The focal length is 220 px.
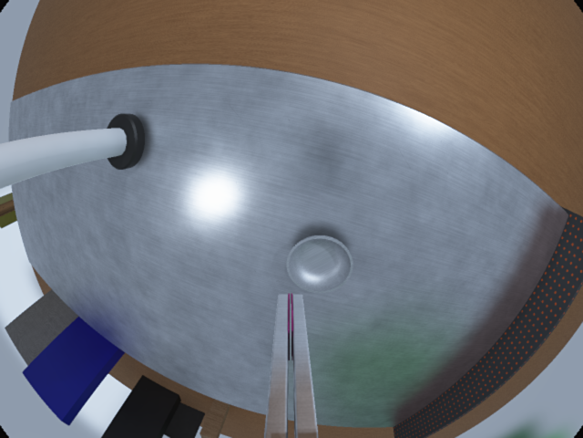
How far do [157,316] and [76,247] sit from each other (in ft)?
1.02

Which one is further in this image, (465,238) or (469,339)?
(469,339)

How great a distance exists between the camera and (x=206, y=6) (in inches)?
25.31

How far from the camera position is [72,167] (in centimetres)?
31.1

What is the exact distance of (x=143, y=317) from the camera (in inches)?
16.41

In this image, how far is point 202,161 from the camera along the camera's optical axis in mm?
270

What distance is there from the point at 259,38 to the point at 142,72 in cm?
69.5

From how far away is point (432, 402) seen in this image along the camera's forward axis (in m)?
0.41

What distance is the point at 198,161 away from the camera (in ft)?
0.89

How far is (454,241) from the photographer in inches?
10.10

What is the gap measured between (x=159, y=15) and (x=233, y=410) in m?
3.42

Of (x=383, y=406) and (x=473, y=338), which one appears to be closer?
(x=473, y=338)

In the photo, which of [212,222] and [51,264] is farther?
[51,264]

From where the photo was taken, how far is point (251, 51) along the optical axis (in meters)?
0.72

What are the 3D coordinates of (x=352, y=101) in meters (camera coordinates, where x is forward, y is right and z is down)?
(0.222, 0.070, -0.133)

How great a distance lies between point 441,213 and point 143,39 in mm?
1441

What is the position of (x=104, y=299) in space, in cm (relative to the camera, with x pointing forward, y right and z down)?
(43.8, -52.7, 22.7)
